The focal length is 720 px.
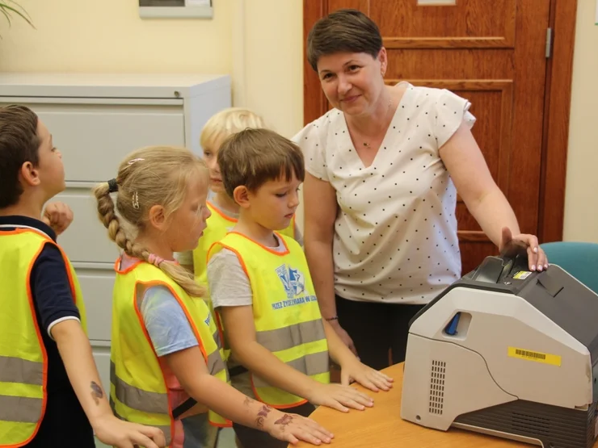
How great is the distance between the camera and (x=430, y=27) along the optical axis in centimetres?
297

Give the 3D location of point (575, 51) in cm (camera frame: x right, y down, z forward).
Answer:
(112, -70, 291)

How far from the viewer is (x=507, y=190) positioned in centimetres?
303

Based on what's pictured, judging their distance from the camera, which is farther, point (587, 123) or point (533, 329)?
point (587, 123)

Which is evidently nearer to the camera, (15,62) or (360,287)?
(360,287)

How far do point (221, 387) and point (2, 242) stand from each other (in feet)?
1.80

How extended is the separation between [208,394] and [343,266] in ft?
2.18

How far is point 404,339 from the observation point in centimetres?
203

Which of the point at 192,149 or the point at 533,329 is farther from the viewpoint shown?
the point at 192,149

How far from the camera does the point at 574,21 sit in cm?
286

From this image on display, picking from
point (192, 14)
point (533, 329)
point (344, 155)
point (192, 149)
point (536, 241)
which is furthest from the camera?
point (192, 14)

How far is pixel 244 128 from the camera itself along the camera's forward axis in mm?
1982

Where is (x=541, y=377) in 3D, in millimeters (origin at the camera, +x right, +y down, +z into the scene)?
(427, 270, 1261)

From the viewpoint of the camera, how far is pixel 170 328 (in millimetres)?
1472

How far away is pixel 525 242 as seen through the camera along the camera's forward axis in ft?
4.87

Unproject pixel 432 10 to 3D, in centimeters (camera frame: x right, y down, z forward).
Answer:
(55, -88, 295)

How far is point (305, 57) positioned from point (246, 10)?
320 mm

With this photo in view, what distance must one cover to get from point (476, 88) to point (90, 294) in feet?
5.76

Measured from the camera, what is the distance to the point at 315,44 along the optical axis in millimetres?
1790

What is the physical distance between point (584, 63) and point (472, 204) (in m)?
1.43

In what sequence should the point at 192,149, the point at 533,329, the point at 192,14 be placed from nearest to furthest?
the point at 533,329, the point at 192,149, the point at 192,14

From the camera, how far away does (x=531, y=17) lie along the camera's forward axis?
2.90 meters

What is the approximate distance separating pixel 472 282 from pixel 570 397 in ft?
0.85
